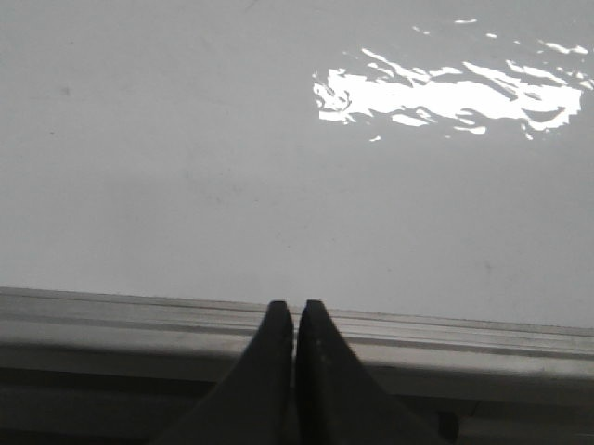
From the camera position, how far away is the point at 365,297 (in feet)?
0.527

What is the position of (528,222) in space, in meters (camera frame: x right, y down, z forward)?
(0.088, 0.007, 0.176)

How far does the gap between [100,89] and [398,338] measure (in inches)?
5.62

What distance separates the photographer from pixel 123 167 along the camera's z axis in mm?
170

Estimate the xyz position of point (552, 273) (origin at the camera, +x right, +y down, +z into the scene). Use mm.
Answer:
(92, 25, 167)

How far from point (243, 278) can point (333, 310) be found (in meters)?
0.033

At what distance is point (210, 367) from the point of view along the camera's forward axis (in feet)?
0.468

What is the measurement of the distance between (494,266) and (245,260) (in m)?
0.090

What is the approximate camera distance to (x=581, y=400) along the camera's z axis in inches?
5.72

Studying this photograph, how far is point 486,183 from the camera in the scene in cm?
17.9

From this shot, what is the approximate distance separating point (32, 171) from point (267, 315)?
11.8 centimetres

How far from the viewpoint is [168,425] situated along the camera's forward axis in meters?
0.140

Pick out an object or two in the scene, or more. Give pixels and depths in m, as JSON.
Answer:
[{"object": "frame strip", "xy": [140, 324], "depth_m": 0.144}, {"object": "board", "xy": [187, 167], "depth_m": 0.174}]

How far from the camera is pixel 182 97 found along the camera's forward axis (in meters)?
0.179

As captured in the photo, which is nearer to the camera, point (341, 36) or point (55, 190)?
point (55, 190)

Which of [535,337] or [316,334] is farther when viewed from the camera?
[535,337]

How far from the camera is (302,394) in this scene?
9.8cm

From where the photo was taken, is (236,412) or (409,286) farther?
(409,286)
